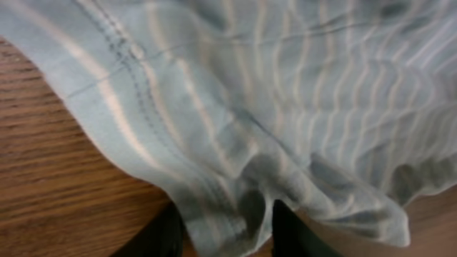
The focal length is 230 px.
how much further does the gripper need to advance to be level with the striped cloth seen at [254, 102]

10 millimetres

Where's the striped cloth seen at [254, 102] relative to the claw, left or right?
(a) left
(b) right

(b)

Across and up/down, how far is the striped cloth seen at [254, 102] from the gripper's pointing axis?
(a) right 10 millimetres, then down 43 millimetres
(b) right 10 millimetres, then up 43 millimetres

(b)

